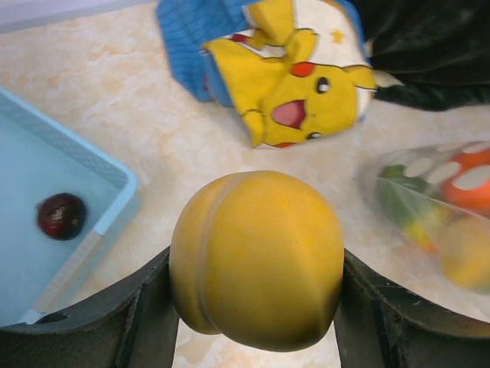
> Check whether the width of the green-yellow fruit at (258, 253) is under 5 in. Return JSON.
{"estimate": true}
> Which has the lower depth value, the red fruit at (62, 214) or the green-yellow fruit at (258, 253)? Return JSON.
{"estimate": "green-yellow fruit"}
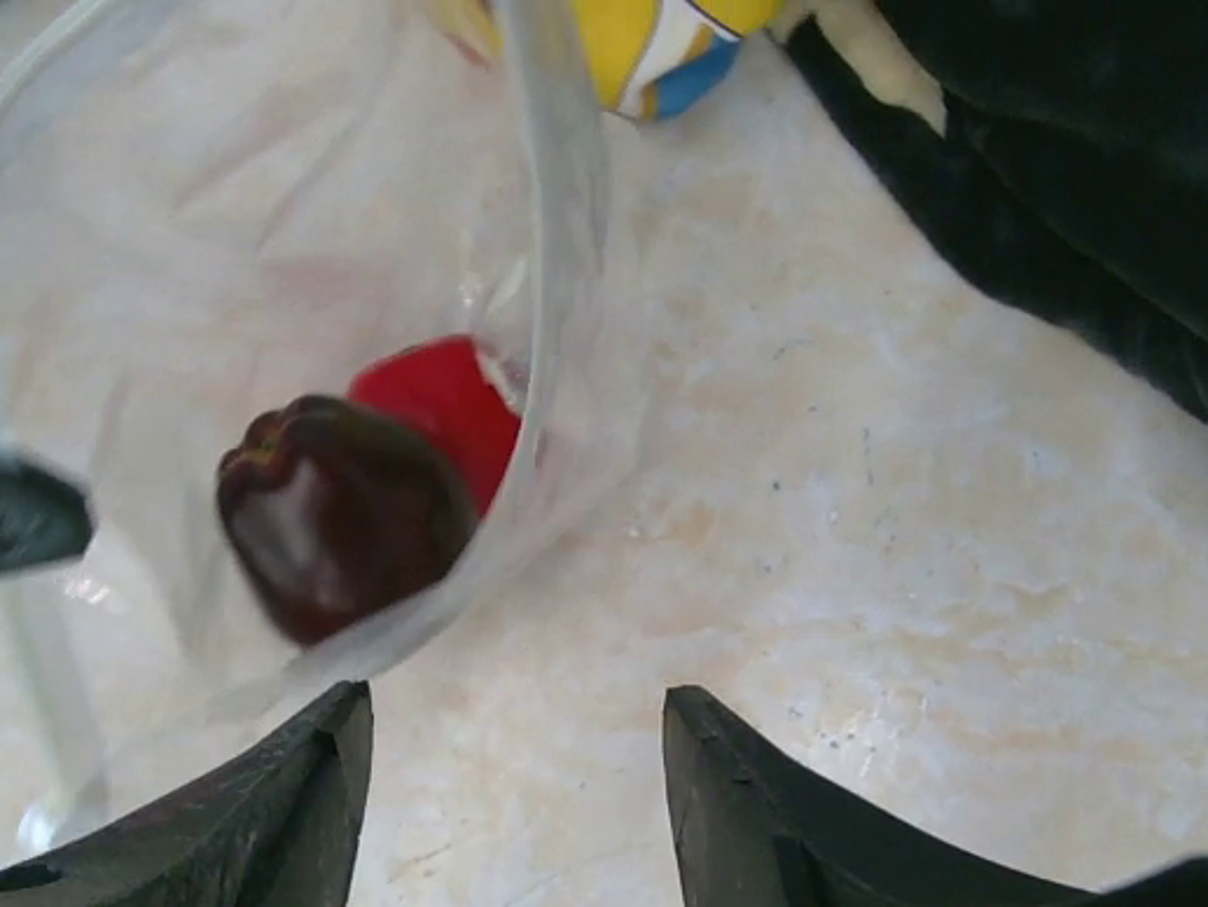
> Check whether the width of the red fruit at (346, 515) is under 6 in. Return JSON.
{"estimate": true}
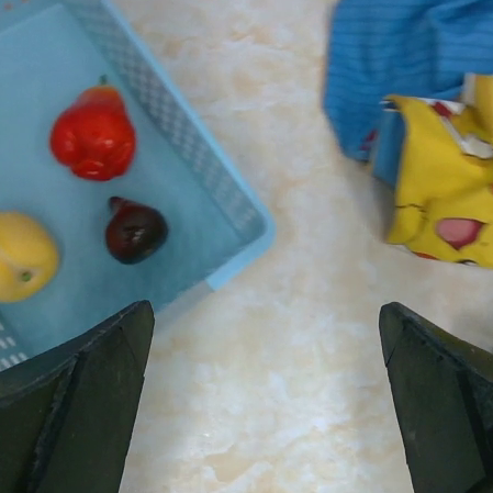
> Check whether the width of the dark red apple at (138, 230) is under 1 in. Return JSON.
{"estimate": false}
